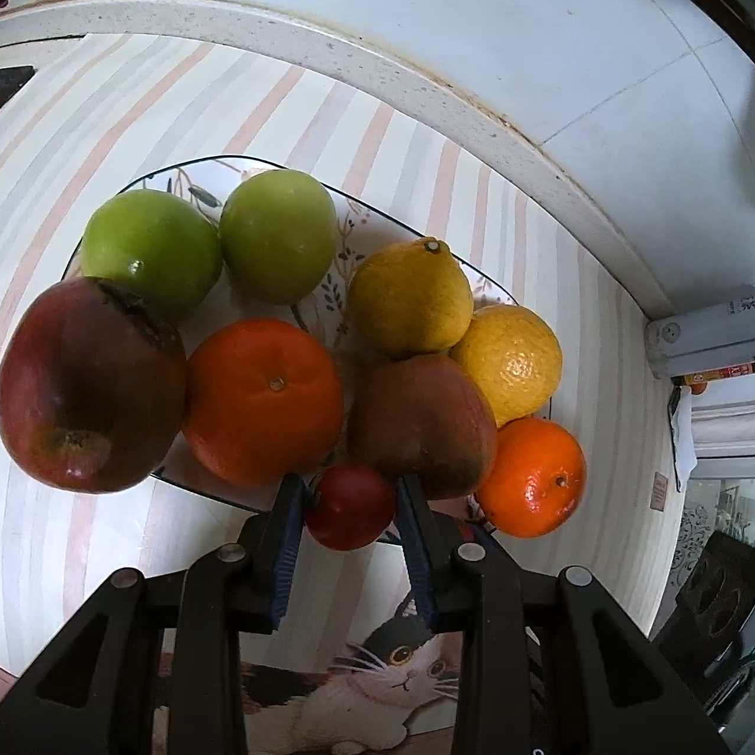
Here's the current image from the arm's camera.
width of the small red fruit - 1.1 in
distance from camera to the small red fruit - 4.3 in
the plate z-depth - 7.9 in
